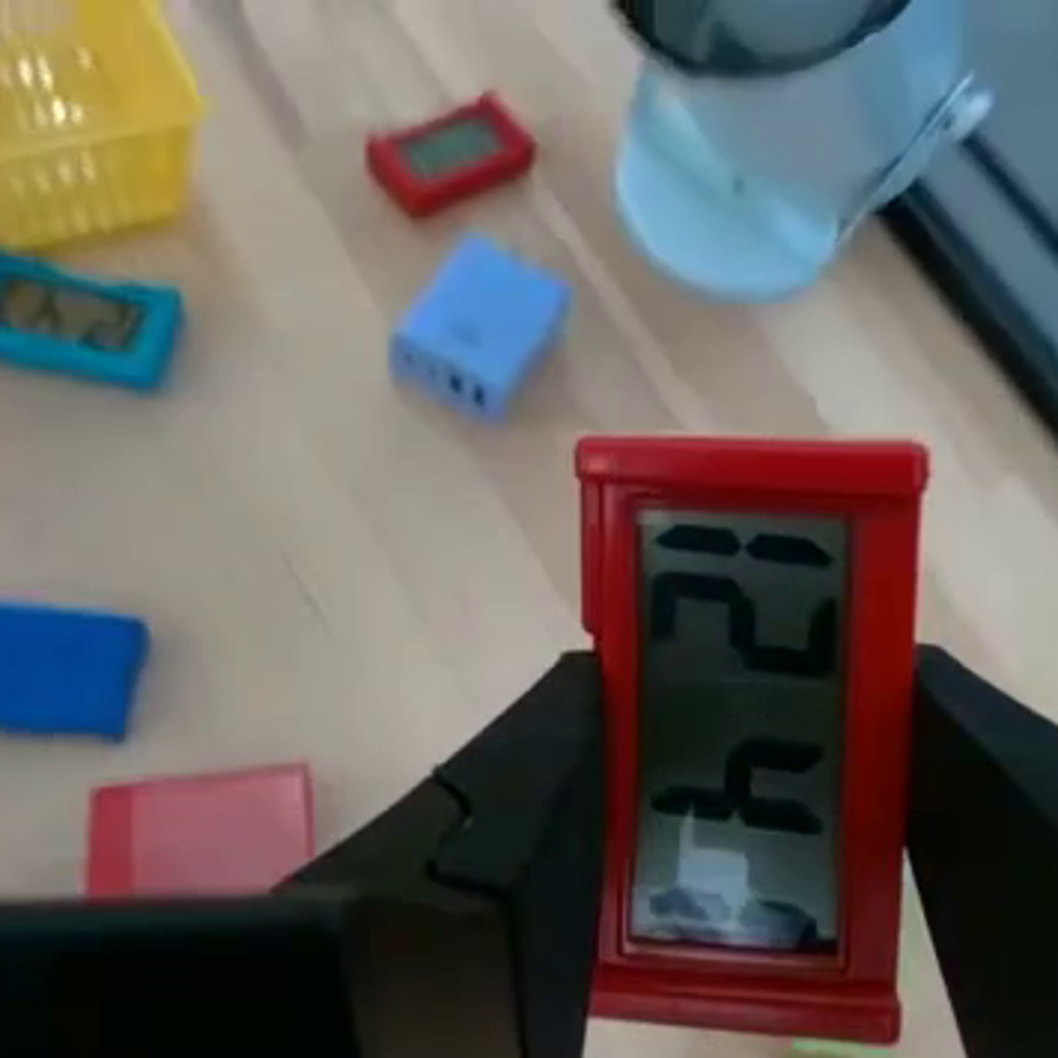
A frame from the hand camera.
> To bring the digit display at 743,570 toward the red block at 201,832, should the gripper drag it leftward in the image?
yes
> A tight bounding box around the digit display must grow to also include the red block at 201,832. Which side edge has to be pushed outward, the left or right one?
left
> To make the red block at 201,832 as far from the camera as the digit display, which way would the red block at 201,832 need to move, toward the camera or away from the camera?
toward the camera
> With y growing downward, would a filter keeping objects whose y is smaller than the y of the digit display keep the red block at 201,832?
no
